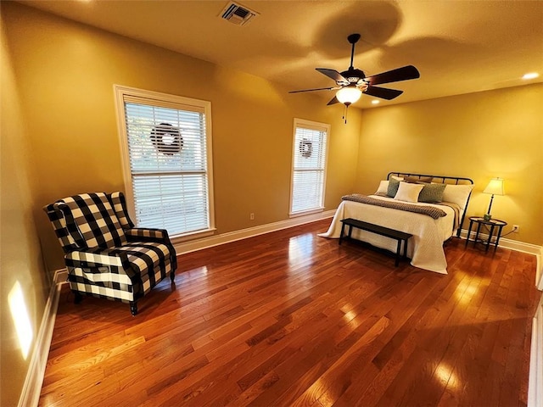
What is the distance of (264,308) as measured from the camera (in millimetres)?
2152

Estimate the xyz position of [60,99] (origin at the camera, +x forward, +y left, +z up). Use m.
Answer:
(2.23, 2.08, 1.03)

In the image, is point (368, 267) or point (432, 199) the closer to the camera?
point (368, 267)

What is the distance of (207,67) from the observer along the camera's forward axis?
309 cm

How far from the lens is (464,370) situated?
156 cm

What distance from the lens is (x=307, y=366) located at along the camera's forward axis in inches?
61.8

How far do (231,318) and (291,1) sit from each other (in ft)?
9.00

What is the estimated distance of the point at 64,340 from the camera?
1.74 m

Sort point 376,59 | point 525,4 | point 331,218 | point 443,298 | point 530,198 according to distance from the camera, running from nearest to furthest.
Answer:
point 525,4
point 443,298
point 376,59
point 530,198
point 331,218

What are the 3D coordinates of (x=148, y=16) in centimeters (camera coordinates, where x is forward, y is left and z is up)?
(212, 116, 176)

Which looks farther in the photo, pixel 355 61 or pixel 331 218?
pixel 331 218

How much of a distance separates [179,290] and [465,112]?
17.7 ft

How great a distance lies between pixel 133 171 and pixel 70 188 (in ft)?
2.02

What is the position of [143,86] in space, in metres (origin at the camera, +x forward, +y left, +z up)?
(2.67, 1.51, 1.38)

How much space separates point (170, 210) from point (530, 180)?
5.49 meters

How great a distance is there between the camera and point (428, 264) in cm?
299

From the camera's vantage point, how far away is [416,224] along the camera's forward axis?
3094 mm

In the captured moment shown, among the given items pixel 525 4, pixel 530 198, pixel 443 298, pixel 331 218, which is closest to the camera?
pixel 525 4

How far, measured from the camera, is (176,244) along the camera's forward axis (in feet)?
10.5

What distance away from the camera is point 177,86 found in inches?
114

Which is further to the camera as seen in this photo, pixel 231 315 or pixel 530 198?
pixel 530 198

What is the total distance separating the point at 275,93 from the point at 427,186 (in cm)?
317

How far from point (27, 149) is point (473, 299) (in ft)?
14.9
